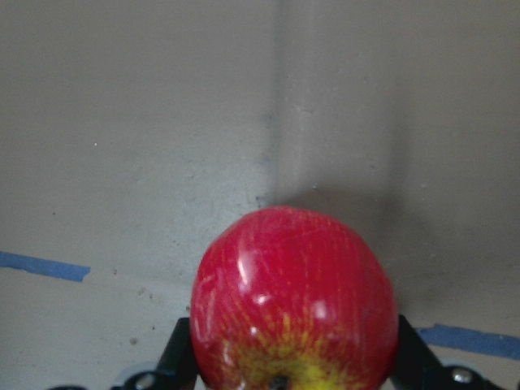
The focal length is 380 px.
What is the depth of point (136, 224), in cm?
20.3
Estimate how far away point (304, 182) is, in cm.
17.3
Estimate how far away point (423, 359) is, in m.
0.116
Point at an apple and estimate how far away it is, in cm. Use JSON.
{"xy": [292, 313], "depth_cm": 11.1}
